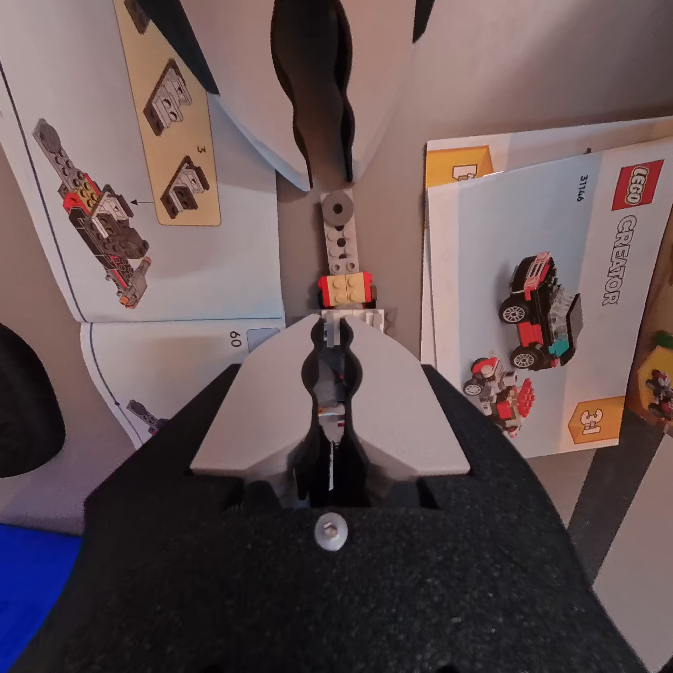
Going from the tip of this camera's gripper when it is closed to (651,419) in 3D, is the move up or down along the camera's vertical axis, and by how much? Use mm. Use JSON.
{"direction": "down", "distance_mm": 61}

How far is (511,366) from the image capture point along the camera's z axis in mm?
187

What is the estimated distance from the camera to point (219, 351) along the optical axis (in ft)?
0.59

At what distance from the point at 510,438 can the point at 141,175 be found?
28.4 centimetres

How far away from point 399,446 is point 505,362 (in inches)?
5.94

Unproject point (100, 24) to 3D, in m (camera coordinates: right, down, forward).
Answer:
(-0.102, -0.135, 0.122)

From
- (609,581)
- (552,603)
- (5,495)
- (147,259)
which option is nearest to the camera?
(552,603)

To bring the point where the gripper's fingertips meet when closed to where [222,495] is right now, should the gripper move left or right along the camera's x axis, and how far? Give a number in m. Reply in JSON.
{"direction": "left", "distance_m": 0.022}

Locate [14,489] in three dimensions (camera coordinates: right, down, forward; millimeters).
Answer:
(-257, 122, 225)

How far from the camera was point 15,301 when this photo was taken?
16.8 centimetres

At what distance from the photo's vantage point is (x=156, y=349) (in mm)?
180

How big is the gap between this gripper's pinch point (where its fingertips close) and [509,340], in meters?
0.12

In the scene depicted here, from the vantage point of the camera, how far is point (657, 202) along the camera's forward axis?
14.8cm

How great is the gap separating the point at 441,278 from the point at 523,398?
107mm

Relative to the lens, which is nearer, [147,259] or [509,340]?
[147,259]

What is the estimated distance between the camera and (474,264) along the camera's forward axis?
16.2 centimetres

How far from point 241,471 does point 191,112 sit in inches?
6.35

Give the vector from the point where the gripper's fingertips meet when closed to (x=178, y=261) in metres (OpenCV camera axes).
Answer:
(-0.088, -0.034, 0.015)

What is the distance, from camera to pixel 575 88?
0.13 m

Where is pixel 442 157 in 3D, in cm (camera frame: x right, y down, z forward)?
(5.3, -9.0, 14.2)

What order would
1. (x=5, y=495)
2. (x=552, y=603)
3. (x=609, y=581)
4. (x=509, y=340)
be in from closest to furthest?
1. (x=552, y=603)
2. (x=509, y=340)
3. (x=5, y=495)
4. (x=609, y=581)

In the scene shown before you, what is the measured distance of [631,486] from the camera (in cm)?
23.2

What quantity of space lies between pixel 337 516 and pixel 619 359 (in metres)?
0.23

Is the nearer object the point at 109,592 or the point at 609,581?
the point at 109,592

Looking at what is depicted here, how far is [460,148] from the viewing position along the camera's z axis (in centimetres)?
14.1

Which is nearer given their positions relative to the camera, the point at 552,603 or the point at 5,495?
the point at 552,603

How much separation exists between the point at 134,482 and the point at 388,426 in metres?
0.06
